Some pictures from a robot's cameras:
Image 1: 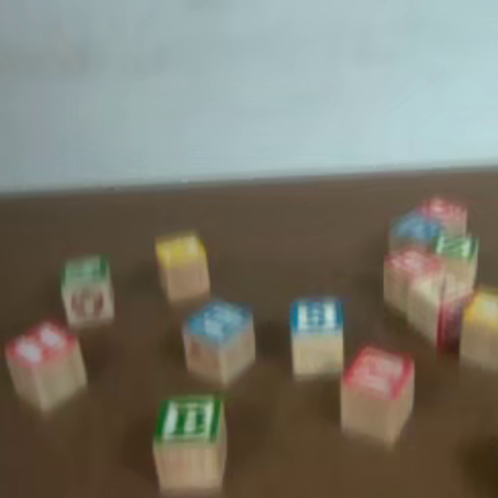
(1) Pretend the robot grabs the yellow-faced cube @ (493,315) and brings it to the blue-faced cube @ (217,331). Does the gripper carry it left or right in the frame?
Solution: left
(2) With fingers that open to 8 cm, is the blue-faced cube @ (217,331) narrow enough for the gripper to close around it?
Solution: yes
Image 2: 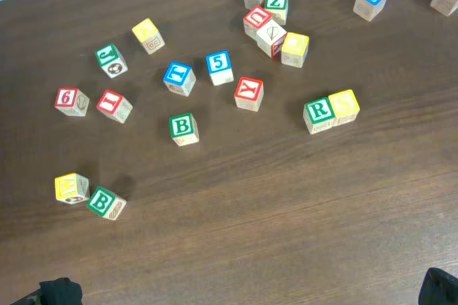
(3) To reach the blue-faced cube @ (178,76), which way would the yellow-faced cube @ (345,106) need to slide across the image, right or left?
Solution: left
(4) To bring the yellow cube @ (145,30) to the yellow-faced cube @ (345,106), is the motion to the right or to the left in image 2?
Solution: right
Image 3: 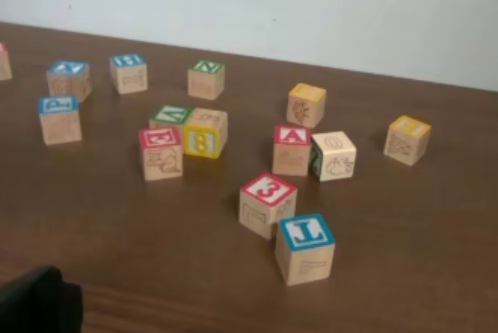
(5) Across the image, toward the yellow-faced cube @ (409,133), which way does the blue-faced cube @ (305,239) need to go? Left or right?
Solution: right
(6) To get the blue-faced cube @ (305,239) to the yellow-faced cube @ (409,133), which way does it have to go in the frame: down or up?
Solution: up
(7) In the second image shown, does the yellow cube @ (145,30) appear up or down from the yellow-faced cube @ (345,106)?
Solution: up
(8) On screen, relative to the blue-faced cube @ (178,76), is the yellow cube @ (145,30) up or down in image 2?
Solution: up
